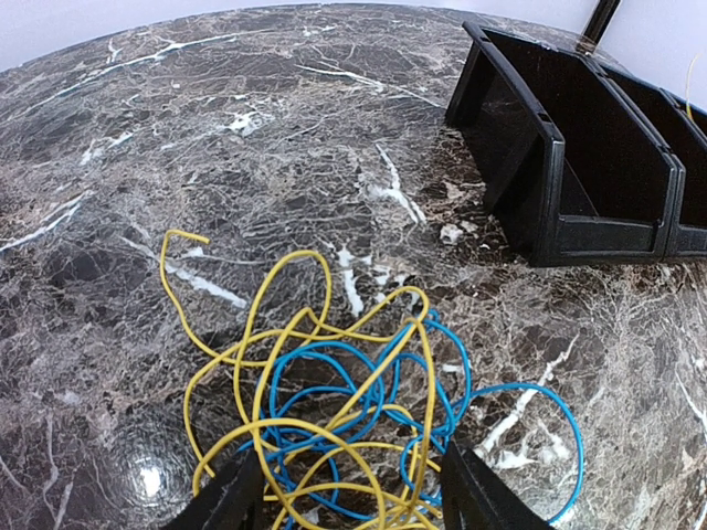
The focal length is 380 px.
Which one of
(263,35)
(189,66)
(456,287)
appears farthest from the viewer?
(263,35)

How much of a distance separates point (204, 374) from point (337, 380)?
0.195 ft

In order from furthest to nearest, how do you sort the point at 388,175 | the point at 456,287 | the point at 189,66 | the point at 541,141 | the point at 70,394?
the point at 189,66, the point at 388,175, the point at 456,287, the point at 541,141, the point at 70,394

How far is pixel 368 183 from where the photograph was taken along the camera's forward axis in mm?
230

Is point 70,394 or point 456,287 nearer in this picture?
point 70,394

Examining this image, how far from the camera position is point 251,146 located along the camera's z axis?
0.774 ft

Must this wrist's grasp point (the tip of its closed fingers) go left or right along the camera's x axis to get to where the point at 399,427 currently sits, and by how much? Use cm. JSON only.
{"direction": "right", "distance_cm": 2.2}

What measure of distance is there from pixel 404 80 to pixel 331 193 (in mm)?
162

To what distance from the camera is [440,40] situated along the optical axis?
0.38 meters

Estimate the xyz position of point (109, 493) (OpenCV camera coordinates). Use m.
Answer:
(-0.100, 0.097, 0.120)

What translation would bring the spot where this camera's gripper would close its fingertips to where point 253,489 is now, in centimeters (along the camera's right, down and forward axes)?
(-2.3, -0.4, -1.8)

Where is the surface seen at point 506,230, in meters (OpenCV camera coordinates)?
(0.101, -0.023, 0.220)

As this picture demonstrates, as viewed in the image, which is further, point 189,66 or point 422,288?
point 189,66

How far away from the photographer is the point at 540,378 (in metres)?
0.17

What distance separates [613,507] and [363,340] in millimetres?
167

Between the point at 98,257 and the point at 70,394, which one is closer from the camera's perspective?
the point at 70,394

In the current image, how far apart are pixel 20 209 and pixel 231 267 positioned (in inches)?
6.49

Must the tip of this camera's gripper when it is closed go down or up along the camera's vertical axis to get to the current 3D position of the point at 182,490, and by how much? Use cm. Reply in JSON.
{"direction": "down", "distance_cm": 3.8}

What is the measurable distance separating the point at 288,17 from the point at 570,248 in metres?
0.38

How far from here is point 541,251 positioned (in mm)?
175

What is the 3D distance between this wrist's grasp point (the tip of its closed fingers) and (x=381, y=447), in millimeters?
63

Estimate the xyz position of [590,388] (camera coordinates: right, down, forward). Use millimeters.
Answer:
(137, 68, 173)

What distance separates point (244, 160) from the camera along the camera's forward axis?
0.748 feet

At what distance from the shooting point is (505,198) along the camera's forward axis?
0.682 feet

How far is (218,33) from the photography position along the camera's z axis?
327 millimetres

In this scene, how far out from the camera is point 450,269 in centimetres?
20.3

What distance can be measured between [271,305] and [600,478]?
0.20 m
